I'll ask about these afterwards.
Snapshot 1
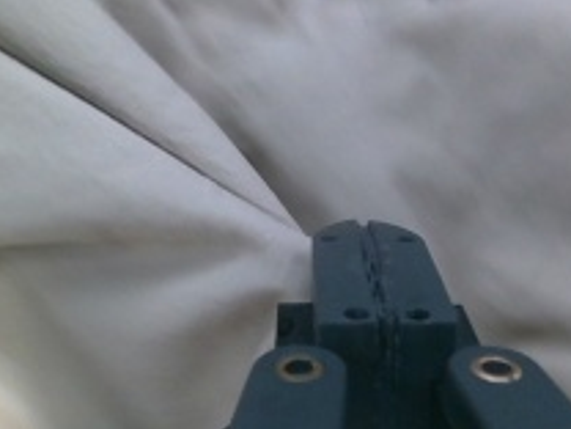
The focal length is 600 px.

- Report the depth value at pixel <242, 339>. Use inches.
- 6.2 inches.
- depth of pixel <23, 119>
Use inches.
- 7.2 inches.
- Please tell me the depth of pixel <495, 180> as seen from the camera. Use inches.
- 7.7 inches.
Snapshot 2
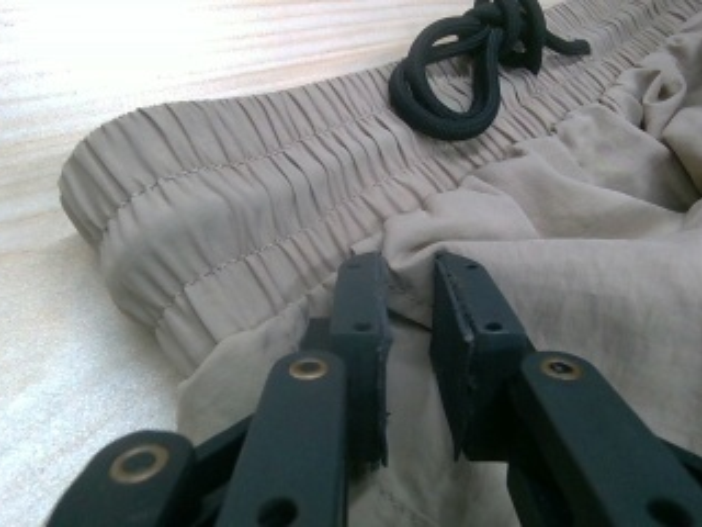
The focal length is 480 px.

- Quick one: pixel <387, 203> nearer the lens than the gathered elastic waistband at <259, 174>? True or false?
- False.
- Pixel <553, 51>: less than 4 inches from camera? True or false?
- False.
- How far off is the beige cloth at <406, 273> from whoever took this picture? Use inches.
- 4.1 inches.
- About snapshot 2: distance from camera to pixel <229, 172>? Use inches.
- 3.9 inches.
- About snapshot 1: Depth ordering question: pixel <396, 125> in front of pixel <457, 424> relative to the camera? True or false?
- False.
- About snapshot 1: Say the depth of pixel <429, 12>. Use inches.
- 10.2 inches.
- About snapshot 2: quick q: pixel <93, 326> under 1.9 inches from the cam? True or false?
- False.
